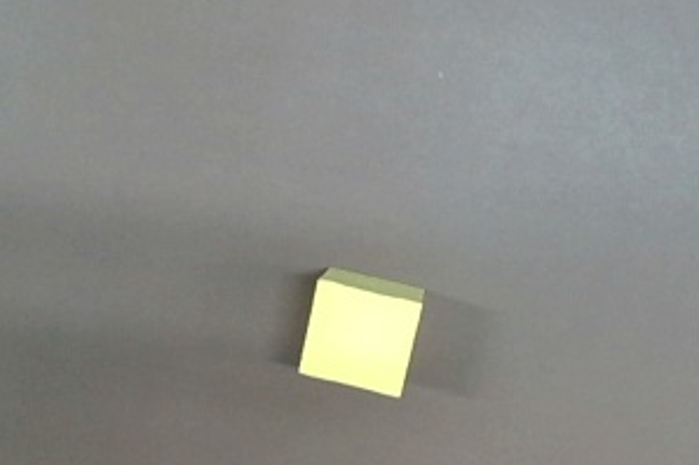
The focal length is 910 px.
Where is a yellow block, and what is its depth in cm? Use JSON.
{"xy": [362, 327], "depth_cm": 54.1}
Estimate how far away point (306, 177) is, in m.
0.584
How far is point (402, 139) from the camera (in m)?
0.581
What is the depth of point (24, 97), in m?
0.575
